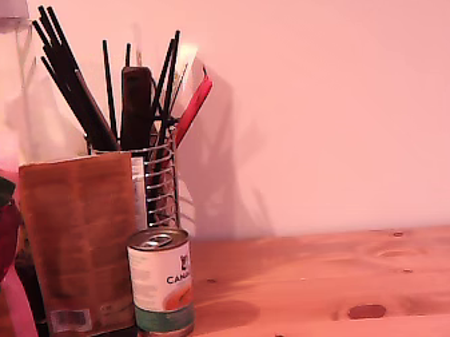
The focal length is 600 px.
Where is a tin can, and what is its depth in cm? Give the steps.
Location: (158, 252)
Edge pixels: (132, 286), (192, 282)
Size in the image = √((192 - 132)² + (286 - 282)²) = 60 px
True size ≈ 5.2 cm
Depth = focal length × true size / size in the image = 600 × 5.2 / 60 = 52.0 cm
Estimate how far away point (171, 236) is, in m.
0.50
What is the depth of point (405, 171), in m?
0.70
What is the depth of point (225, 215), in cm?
73.9
